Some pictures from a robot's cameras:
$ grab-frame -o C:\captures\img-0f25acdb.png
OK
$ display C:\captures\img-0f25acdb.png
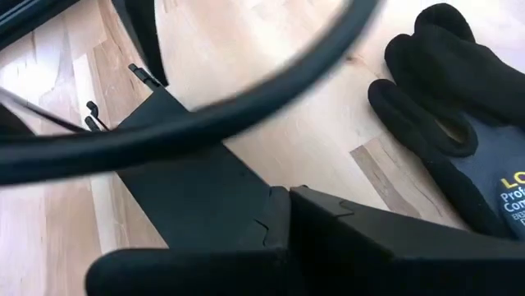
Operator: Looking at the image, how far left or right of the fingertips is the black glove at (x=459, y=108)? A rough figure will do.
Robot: In the left-right direction, the black glove at (x=459, y=108) is displaced from the claw by 0.09 metres right.
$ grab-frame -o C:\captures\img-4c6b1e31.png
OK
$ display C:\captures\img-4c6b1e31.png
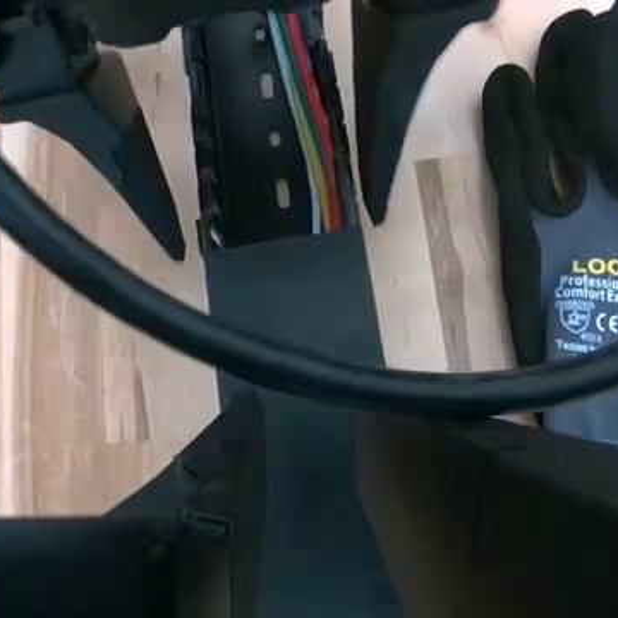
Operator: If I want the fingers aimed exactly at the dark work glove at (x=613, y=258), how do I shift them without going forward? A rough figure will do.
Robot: Relative to where the gripper currently aims, the dark work glove at (x=613, y=258) lies 0.12 metres right and 0.01 metres up.
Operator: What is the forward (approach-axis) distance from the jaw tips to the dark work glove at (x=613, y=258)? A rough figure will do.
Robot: The gripper's remaining advance to be level with the dark work glove at (x=613, y=258) is 0.10 metres.
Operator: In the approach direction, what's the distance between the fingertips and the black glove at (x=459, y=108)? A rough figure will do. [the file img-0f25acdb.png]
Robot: Depth-wise, along the approach, the black glove at (x=459, y=108) lies in front of the fingers by 0.04 metres.
